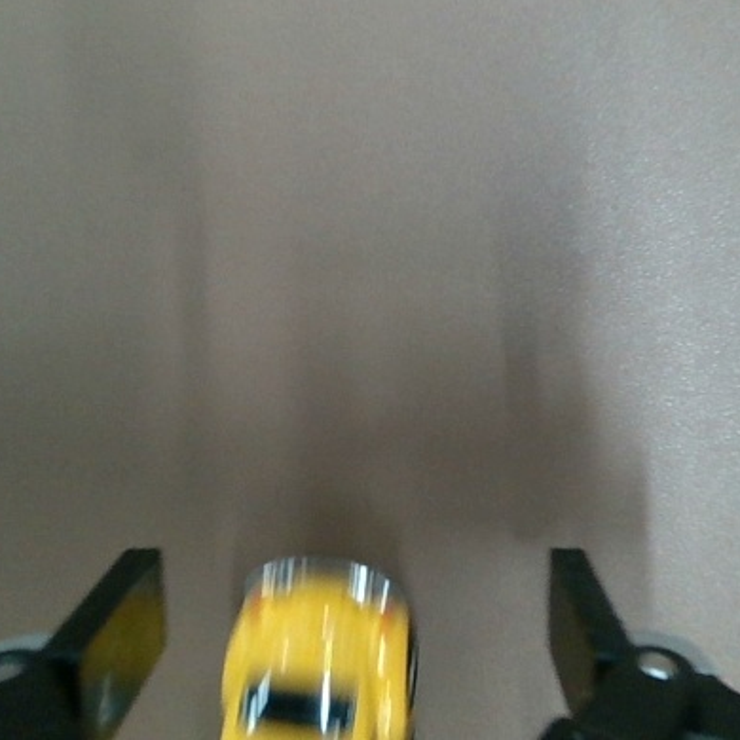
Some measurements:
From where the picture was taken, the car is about 6 in away.
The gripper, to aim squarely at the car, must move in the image down.
